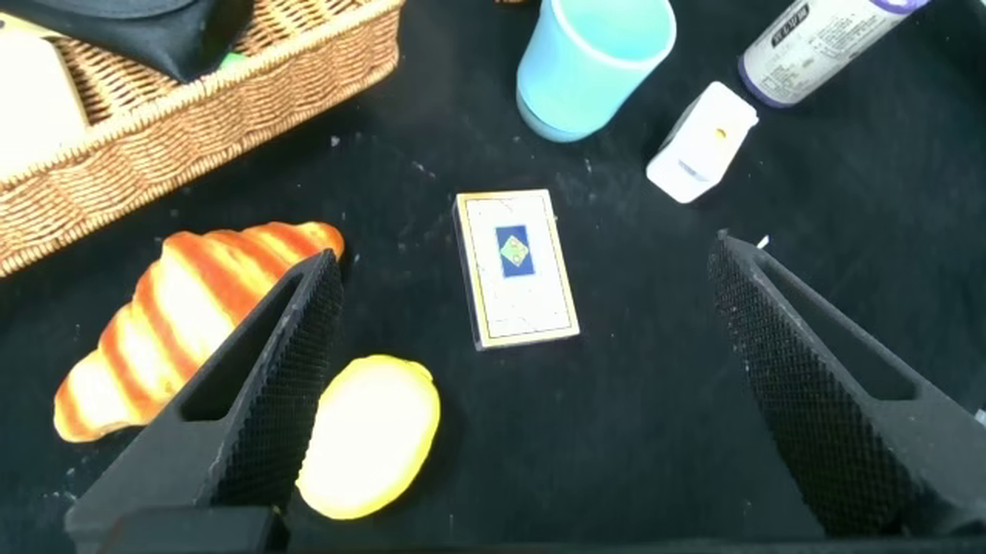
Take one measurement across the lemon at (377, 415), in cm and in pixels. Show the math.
Real span ≈ 7.3 cm
Edge pixels: (349, 519), (394, 358)
Span in the image = sqrt((394 - 349)^2 + (519 - 358)^2) = 167 px
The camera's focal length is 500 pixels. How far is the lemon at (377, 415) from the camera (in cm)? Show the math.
Depth = focal length * real span / span in the image = 500 * 7.3 / 167 = 21.9 cm
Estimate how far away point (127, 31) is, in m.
0.259
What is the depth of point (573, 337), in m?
0.318
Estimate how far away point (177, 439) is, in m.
0.067
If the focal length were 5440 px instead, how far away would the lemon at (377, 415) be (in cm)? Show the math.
Depth = focal length * real span / span in the image = 5440 * 7.3 / 167 = 237.8 cm
